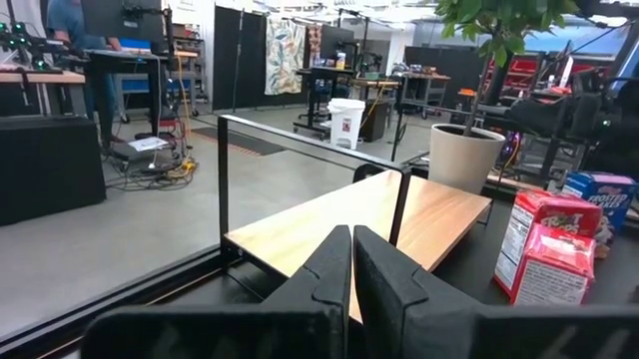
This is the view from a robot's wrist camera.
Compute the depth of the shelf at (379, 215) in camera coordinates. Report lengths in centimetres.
approximately 45.0 centimetres
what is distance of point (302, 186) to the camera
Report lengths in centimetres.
approximately 292.1 centimetres
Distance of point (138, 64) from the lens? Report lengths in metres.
approximately 2.840 metres
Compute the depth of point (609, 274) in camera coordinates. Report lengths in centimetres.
approximately 43.9 centimetres
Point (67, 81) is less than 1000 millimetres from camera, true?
no
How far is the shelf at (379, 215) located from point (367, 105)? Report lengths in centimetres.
approximately 418.2 centimetres
